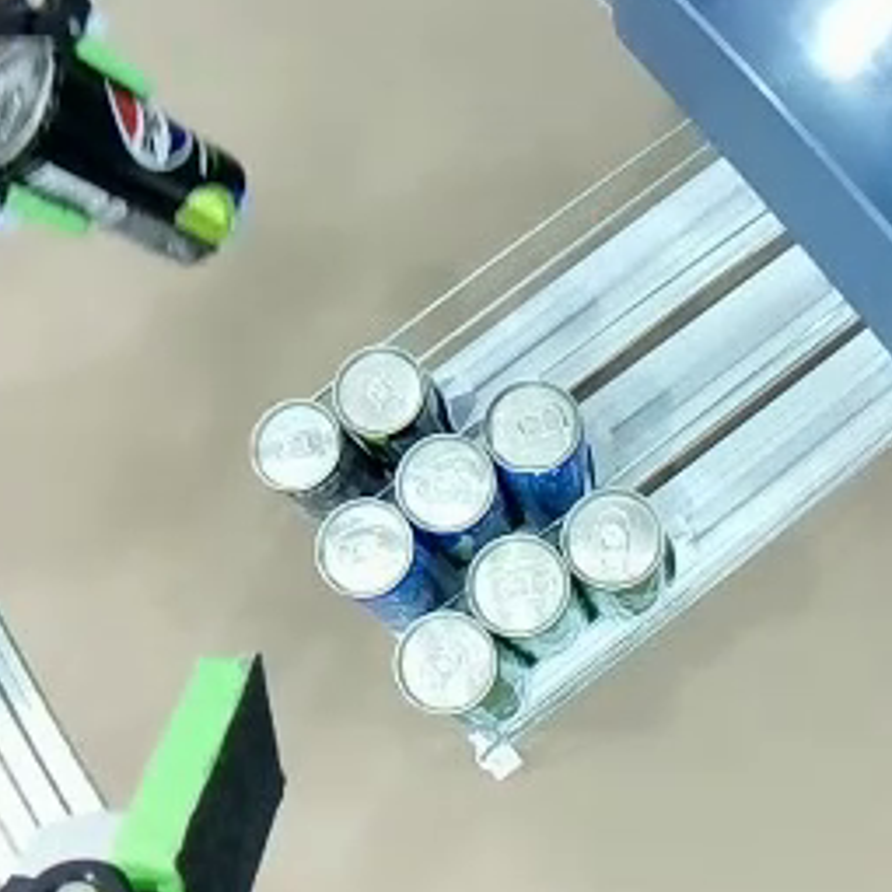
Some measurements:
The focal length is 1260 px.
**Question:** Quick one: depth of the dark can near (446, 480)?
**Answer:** about 637mm

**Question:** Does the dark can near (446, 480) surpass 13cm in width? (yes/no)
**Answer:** no

